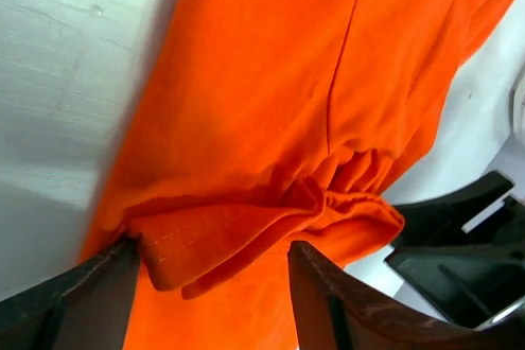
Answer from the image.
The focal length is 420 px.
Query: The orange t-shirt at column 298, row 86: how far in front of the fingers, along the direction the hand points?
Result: 50 millimetres.
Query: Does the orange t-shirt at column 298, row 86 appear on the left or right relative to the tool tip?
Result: Right.
